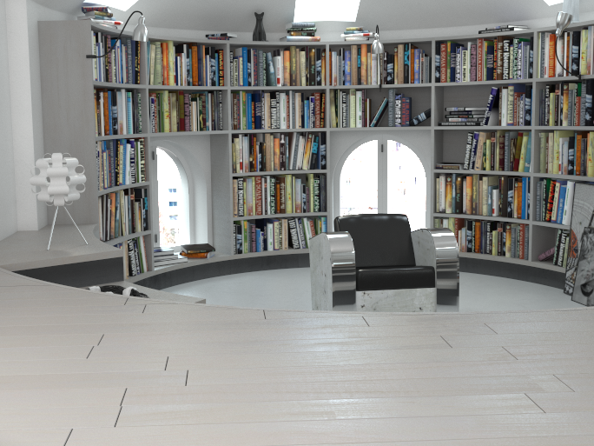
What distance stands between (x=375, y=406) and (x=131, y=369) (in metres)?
0.72

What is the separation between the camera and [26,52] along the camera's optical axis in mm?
4736

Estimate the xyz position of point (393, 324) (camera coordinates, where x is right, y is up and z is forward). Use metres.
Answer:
(0.33, -0.34, 2.65)

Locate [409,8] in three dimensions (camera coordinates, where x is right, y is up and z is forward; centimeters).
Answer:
(100, 191, 689)

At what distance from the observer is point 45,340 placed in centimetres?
247

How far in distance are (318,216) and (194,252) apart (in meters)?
1.34

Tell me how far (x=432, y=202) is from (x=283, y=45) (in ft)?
6.35

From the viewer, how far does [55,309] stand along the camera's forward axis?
286cm

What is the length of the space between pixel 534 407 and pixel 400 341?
0.60 metres

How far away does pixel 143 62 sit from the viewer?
19.5 ft

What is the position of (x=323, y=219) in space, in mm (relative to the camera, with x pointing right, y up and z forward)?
(243, 33, 7156)

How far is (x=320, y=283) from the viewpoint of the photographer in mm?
5095

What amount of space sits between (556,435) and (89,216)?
3.99 metres

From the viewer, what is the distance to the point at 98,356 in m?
2.31

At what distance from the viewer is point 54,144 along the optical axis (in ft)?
16.7

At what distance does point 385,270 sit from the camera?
4.85 m

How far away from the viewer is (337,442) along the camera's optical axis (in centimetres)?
171

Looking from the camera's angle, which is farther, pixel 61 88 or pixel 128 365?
pixel 61 88

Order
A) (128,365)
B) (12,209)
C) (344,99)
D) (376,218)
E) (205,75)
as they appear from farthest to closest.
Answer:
(344,99) → (205,75) → (376,218) → (12,209) → (128,365)

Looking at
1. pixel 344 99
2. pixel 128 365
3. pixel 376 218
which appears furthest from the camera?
pixel 344 99

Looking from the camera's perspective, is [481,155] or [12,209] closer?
[12,209]

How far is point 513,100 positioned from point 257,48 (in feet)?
7.59

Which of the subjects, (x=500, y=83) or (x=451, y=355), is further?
(x=500, y=83)
